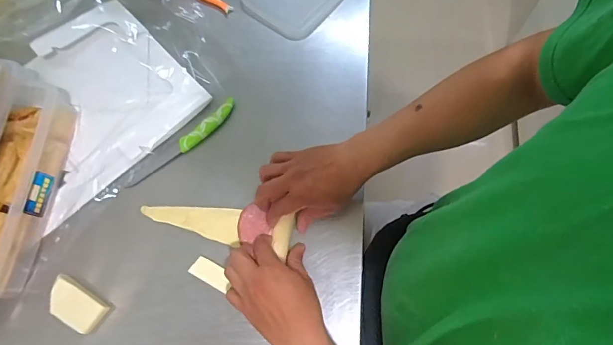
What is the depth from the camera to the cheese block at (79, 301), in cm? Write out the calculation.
Edges: (51, 289), (100, 323)
Physical size parallel to the image plane ~ 7.6 cm
Apparent size = sqrt((100 - 51)**2 + (323 - 289)**2) = 60 px
Focal length ~ 390 px
Distance from the camera = focal length * physical size / apparent size = 390 * 7.6 / 60 = 49.4 cm
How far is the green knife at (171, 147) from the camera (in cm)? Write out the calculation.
Edges: (120, 186), (235, 104)
Physical size parallel to the image plane ~ 20.3 cm
Apparent size = sqrt((235 - 120)**2 + (186 - 104)**2) = 141 px
Distance from the camera = focal length * physical size / apparent size = 390 * 20.3 / 141 = 56.1 cm
